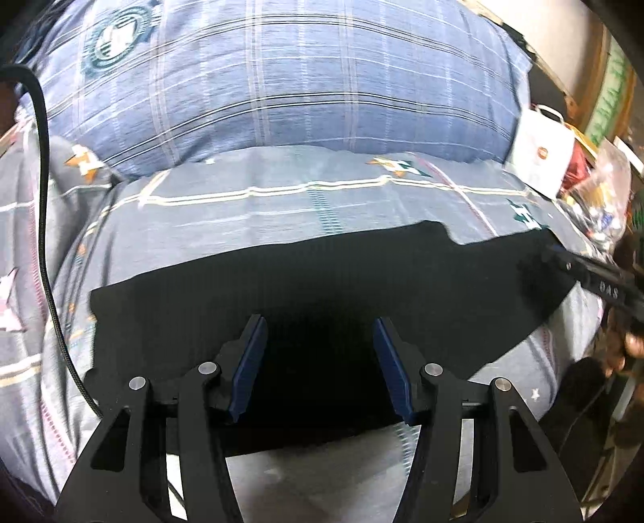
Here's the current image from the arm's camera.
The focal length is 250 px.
The spot at (225, 211) sits 249 mm from the camera.
The spot at (471, 131) lies at roughly 452 mm from the camera.
For the spot at (486, 309) versus the spot at (360, 354), closer to the camera is the spot at (360, 354).
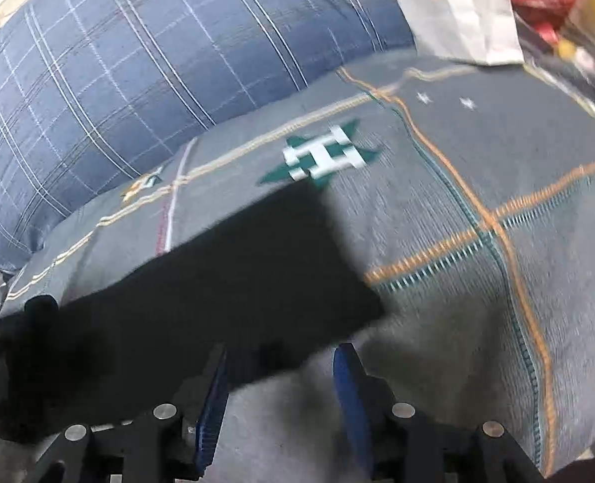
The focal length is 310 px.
The spot at (278, 251) sits 205 mm from the camera.
The spot at (243, 18) lies at roughly 355 mm from the camera.
For the spot at (417, 392) versus the spot at (308, 52), closer to the camera is the spot at (417, 392).
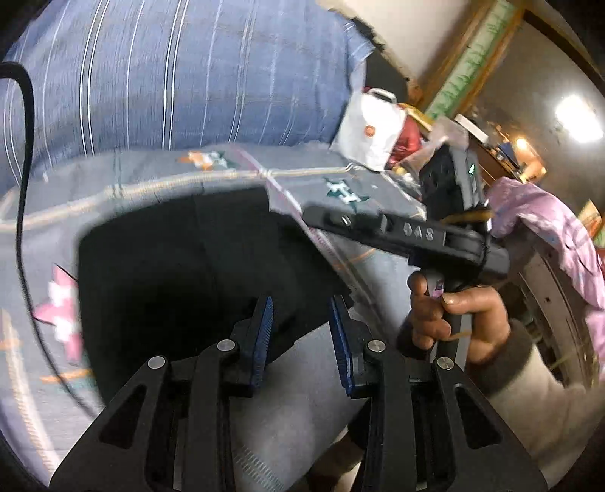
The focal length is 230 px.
The spot at (176, 137) sits 372 mm from the camera.
The spot at (333, 432) lies at roughly 172 mm from the camera.
For the spot at (313, 134) versus the spot at (367, 344), closer to the camera is the spot at (367, 344).
